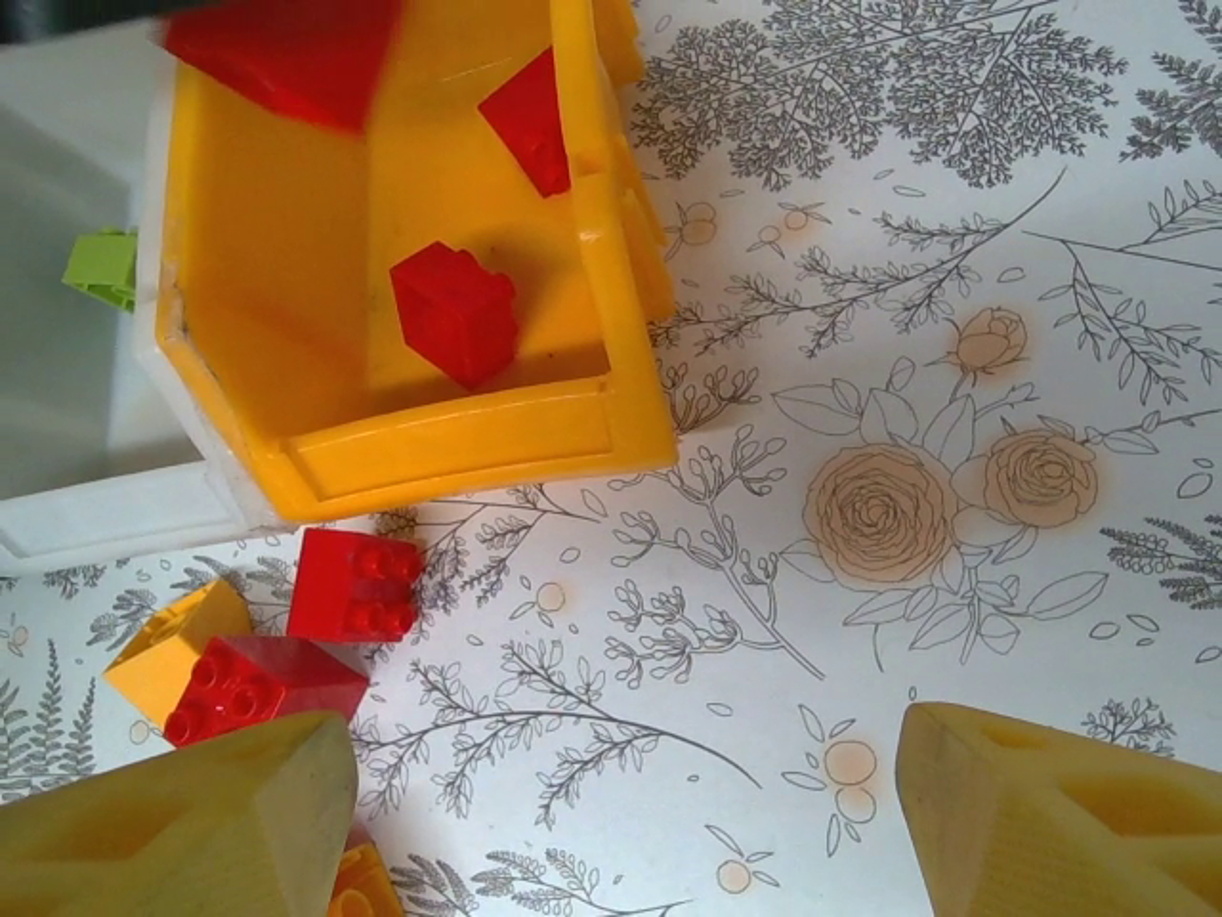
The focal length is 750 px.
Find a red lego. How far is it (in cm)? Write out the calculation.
Pixel: (358, 577)
Opposite edges: (297, 581), (411, 597)
Apparent size = sqrt((411 - 297)^2 + (597 - 581)^2) = 115 px
Real size: about 3.4 cm
Distance = focal length * real size / apparent size = 750 * 3.4 / 115 = 22.2 cm
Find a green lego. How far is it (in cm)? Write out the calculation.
Pixel: (100, 272)
Opposite edges: (98, 299), (101, 233)
Apparent size = sqrt((101 - 98)^2 + (299 - 233)^2) = 66 px
Real size: about 2.4 cm
Distance = focal length * real size / apparent size = 750 * 2.4 / 66 = 27.3 cm
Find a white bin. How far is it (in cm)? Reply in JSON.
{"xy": [79, 434], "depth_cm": 27.9}
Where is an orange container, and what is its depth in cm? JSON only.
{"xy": [291, 218], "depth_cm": 23.1}
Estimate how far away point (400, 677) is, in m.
0.234
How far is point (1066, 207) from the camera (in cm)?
20.6
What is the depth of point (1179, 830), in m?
0.067
